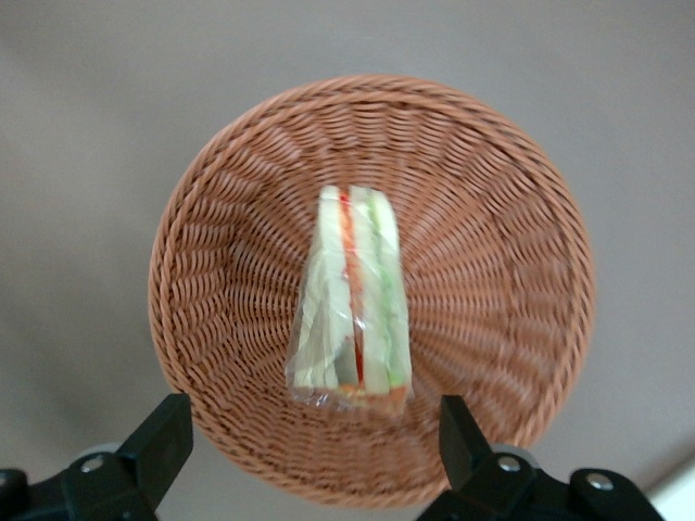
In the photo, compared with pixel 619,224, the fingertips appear lower.
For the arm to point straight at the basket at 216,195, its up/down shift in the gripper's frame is 3 inches up.
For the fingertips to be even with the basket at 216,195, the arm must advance 5 inches.
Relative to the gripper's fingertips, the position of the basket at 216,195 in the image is higher.
